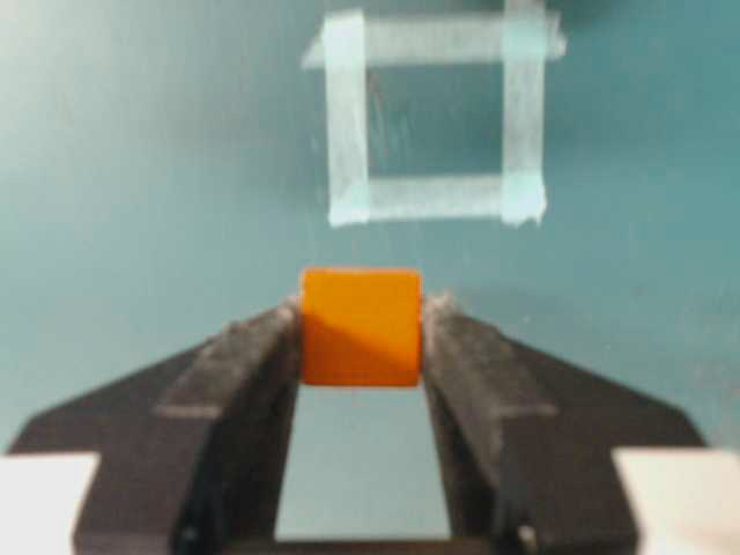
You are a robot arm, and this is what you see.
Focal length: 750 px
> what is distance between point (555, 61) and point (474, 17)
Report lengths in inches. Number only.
1.1
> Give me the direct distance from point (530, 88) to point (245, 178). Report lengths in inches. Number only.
3.6
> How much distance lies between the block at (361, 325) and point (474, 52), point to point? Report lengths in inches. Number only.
4.5
